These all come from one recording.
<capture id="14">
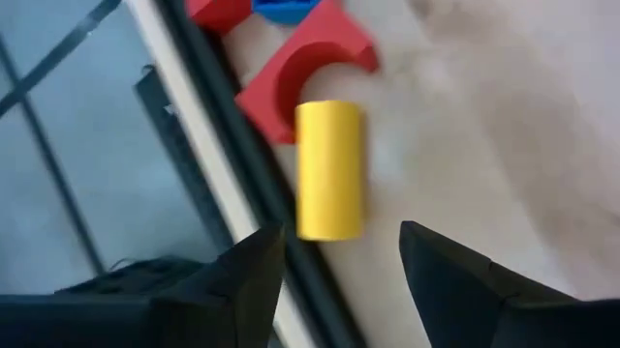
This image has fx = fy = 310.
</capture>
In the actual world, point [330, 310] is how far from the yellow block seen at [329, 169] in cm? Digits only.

7.1

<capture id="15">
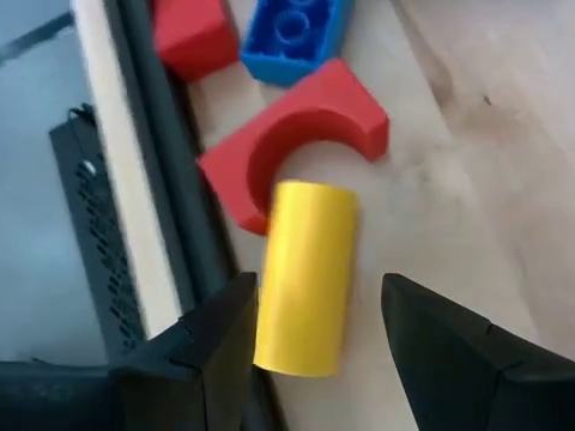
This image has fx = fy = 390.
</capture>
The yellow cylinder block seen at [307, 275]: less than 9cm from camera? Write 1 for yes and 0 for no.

0

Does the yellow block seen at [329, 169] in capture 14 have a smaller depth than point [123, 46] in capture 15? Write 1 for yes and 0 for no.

1

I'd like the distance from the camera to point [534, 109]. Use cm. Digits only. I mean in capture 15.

14.2

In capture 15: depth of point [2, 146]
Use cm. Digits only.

127.2

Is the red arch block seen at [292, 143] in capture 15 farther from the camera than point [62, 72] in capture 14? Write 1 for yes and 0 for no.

0

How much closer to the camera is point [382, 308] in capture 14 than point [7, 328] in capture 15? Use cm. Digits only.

100.7

